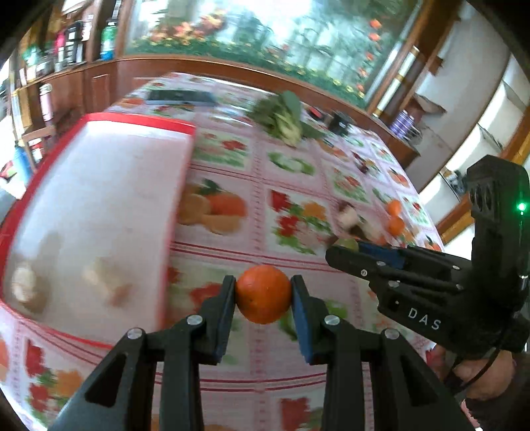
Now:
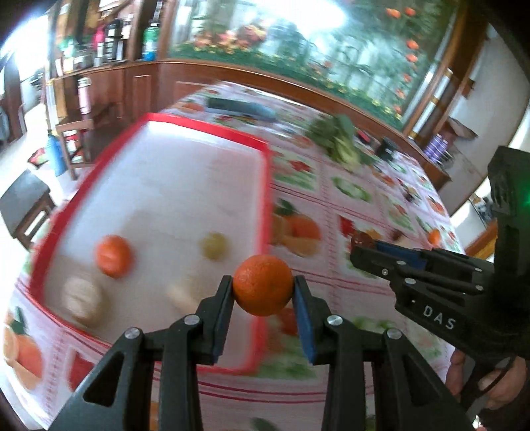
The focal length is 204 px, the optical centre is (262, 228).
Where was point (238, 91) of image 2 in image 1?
[183, 80]
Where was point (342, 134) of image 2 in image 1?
[285, 110]
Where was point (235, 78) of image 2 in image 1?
[191, 69]
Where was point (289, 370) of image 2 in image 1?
hidden
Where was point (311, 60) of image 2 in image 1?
[269, 45]
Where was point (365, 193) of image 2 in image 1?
[308, 166]
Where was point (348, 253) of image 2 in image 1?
[279, 228]
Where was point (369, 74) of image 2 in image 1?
[330, 54]
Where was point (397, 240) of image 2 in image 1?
[342, 212]
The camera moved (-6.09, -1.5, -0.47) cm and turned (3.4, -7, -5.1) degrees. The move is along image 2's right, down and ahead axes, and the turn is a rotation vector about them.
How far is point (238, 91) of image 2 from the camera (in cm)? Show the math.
Match in image 1: (183, 80)
Lens distortion: too large to triangulate
Depth by eye ≈ 49.1 cm
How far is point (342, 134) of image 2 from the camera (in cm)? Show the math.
Match in image 1: (285, 110)
Lens distortion: too large to triangulate
Depth by eye ≈ 39.2 cm
